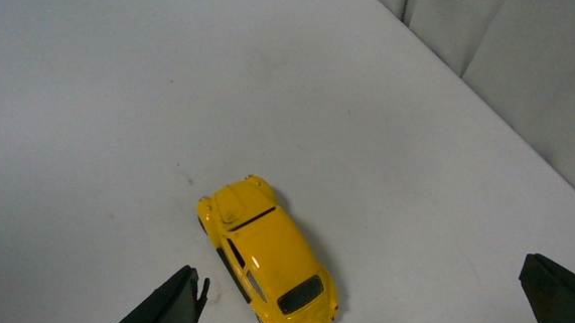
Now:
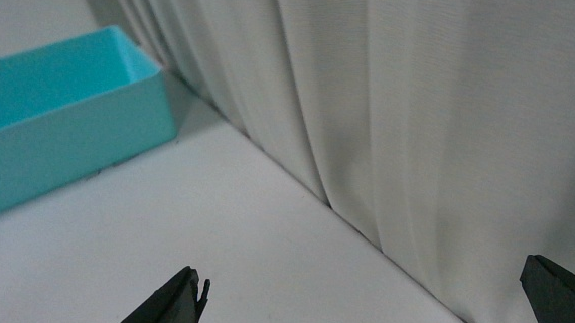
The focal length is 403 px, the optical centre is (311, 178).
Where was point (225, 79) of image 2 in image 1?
out of view
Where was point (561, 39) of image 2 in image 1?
out of view
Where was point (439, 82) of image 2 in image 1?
out of view
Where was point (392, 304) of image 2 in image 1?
[472, 126]
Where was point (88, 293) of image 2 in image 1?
[127, 48]
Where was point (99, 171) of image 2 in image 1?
out of view
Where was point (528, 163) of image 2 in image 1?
out of view
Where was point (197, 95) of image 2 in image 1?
out of view
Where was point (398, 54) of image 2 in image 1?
out of view
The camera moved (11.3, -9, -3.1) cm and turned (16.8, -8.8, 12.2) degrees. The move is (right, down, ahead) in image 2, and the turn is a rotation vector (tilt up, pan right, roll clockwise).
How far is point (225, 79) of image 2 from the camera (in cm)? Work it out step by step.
Match in image 1: out of view, so can't triangulate
Depth ~ 50.1 cm
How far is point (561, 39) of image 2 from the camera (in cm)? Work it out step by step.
Match in image 1: out of view, so can't triangulate
Depth ~ 13.2 cm
